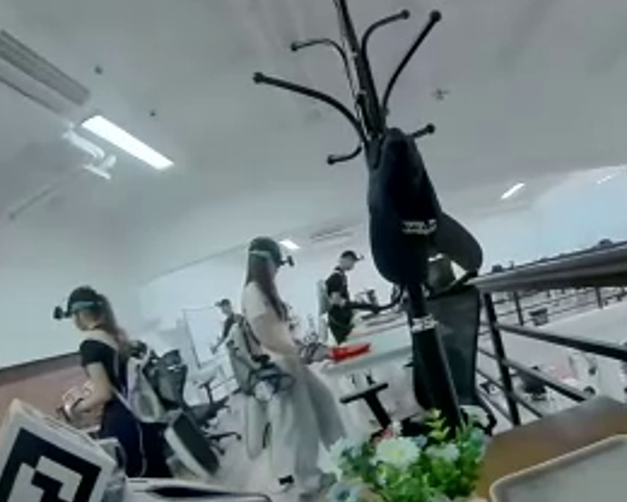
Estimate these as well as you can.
**Question:** quick q: the spot at <548, 491> under 0.2 metres from the cam? Write 1 for yes and 0 for no.
**Answer:** 0

**Question:** Please report the distance between the lens and the spot at <466, 117>.
**Answer:** about 3.84 metres

**Question:** For the spot at <563, 138> and the spot at <235, 223>, whose distance to the camera is larger?
**Answer:** the spot at <235, 223>

**Question:** What distance separates the spot at <531, 49> from the camera?
**Answer:** about 3.44 metres

